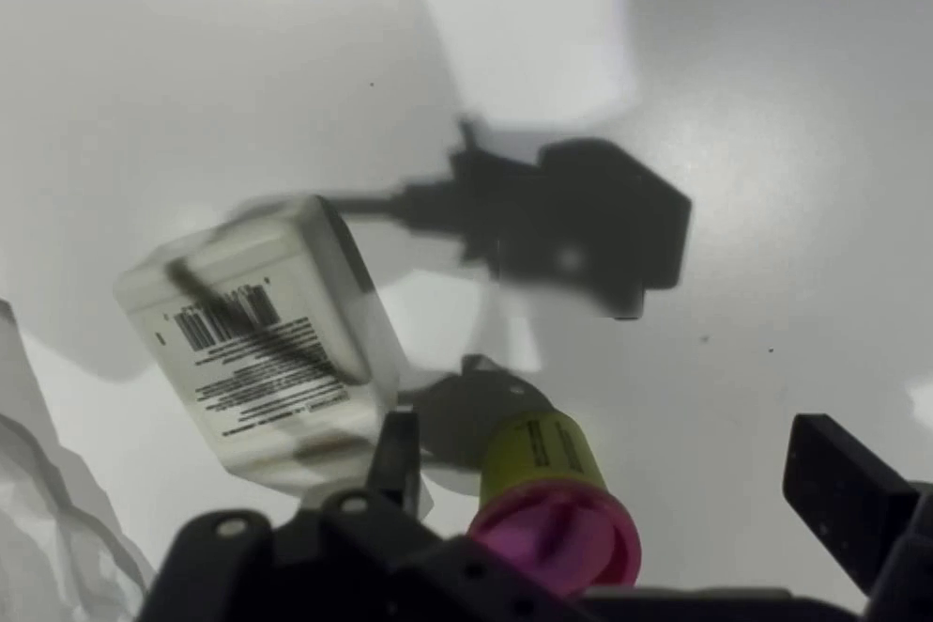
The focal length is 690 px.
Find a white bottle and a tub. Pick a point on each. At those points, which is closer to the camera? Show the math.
White bottle: at (256, 367), depth ≈ 19.3 cm
Tub: at (540, 456), depth ≈ 21.7 cm
Comparison: 19.3 < 21.7
Closer: white bottle
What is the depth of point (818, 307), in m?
0.227
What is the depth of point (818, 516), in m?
0.146
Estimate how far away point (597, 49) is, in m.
0.190
